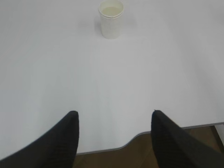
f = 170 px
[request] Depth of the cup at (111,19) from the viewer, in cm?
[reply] 44.0 cm
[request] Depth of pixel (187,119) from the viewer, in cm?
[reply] 37.6 cm
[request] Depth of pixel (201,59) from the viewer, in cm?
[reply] 46.7 cm
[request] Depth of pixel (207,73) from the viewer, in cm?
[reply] 44.3 cm
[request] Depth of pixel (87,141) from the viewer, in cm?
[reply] 35.1 cm
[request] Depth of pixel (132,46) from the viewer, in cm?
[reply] 49.3 cm
